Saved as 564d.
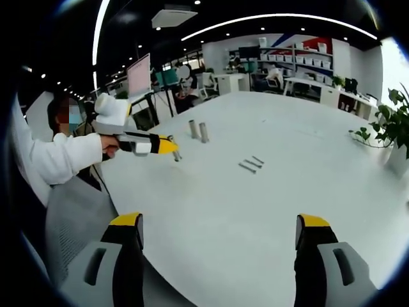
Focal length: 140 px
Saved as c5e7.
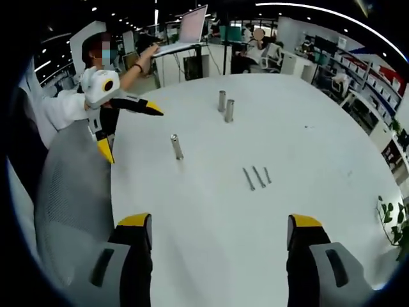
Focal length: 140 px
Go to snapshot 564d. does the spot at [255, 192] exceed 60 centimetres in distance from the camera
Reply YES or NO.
NO

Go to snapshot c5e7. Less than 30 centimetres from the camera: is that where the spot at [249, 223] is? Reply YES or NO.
YES

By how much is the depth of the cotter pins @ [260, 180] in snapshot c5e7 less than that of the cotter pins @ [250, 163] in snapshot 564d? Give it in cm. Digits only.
7.6

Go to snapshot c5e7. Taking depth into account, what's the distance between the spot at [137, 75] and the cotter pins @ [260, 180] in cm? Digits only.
66.3

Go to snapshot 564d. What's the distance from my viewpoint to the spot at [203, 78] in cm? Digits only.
287.2

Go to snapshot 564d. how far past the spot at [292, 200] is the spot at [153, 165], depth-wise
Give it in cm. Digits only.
15.9

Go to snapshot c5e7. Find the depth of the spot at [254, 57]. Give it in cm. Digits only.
186.2

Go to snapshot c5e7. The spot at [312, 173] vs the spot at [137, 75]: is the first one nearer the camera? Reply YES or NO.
YES

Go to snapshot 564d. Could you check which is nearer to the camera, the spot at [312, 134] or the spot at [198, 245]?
spot at [198, 245]

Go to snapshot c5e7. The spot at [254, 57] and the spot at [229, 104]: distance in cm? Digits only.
234.6

